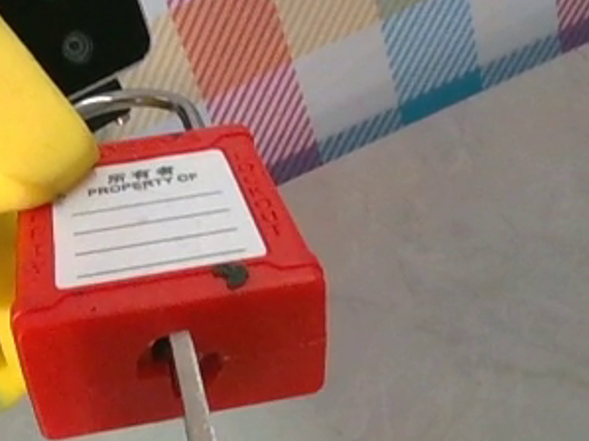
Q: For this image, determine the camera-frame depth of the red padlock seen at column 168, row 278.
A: The depth is 0.094 meters.
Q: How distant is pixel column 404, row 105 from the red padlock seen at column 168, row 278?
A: Straight line: 0.694 meters.
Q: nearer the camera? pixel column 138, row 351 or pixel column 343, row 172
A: Should be pixel column 138, row 351.
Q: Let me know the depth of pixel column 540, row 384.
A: It's roughly 0.437 meters from the lens.
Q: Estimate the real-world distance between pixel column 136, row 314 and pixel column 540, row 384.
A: Roughly 0.386 meters in a straight line.
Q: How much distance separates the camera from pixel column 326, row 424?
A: Maybe 0.450 meters.
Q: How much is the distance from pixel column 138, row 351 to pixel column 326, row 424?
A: About 0.374 meters, straight-line.
